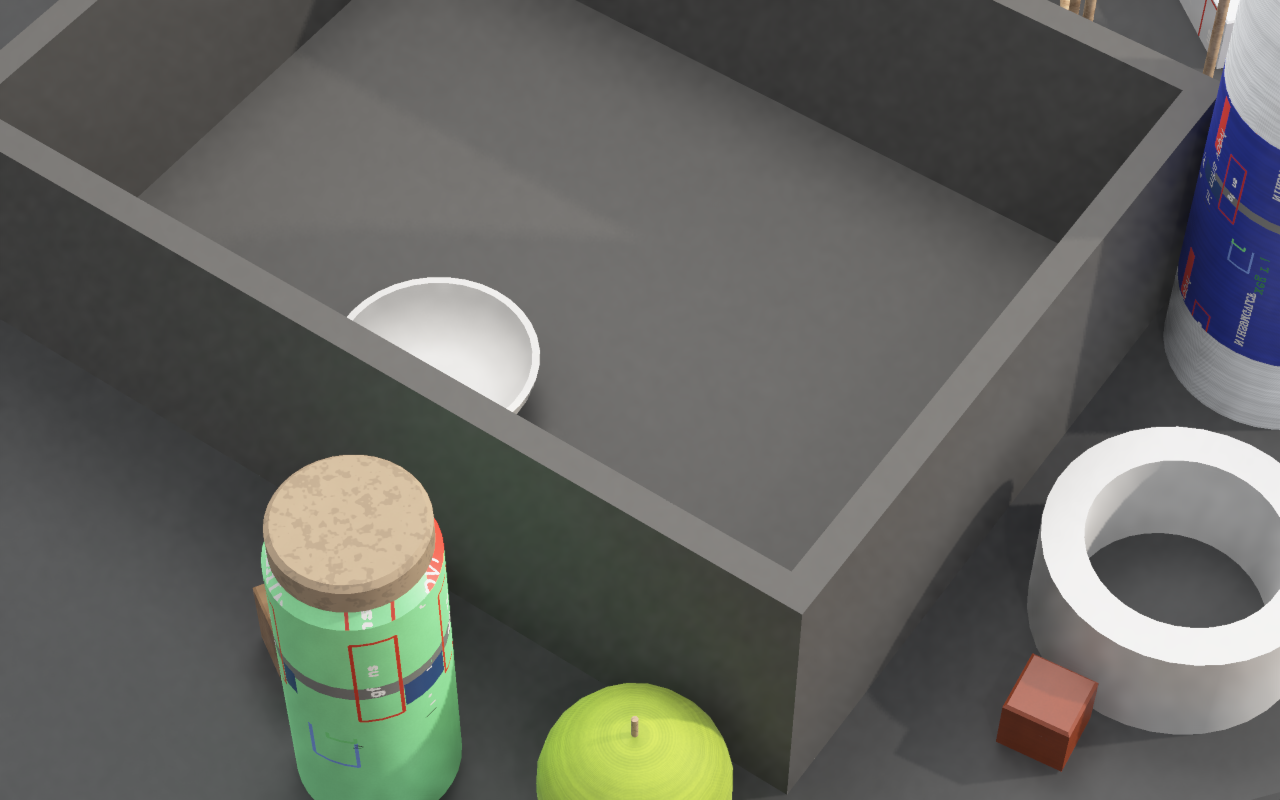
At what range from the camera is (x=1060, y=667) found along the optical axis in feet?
3.474

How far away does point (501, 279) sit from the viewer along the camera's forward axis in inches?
47.38

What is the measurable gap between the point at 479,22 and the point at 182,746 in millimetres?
388

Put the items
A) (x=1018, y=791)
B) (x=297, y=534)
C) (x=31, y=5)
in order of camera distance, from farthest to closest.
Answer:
(x=31, y=5) → (x=1018, y=791) → (x=297, y=534)

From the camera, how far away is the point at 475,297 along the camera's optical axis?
1.167m

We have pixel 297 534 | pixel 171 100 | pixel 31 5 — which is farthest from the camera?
pixel 31 5

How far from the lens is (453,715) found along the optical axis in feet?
3.366

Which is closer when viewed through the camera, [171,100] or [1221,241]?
[1221,241]

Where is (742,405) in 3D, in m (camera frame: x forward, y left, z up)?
(1.163, -0.041, -0.002)

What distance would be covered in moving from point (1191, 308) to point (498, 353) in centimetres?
27.8

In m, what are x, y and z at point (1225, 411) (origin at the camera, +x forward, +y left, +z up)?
(1.162, -0.237, -0.005)

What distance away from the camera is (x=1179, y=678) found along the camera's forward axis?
3.420 ft

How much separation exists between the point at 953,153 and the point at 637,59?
156 mm

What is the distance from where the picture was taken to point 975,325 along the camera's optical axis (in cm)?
118.9

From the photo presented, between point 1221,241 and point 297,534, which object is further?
point 1221,241

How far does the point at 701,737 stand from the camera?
3.296 feet

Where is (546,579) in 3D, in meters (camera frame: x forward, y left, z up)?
(1.056, 0.034, -0.066)

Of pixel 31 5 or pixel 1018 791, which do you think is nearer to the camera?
pixel 1018 791

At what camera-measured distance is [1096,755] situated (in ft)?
3.500

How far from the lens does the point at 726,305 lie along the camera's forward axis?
1.195 metres

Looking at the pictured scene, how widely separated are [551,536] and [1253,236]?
290 mm

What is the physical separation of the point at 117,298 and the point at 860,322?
30.4cm

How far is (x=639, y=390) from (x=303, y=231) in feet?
0.545
